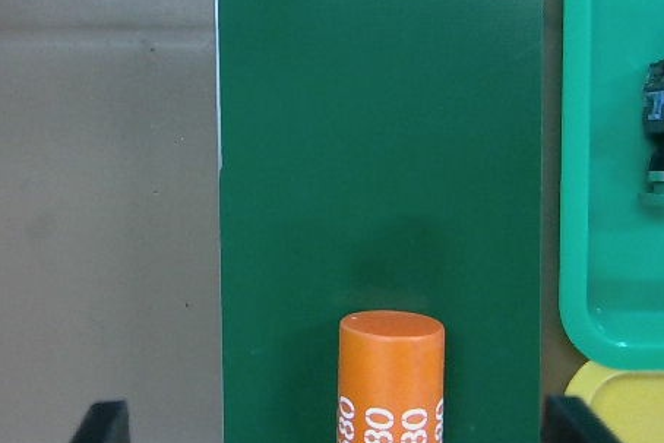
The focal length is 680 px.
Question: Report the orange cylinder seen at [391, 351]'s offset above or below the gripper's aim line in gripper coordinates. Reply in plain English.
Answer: It's 0.9 inches down.

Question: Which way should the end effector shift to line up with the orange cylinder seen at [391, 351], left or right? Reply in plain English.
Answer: Easy: right.

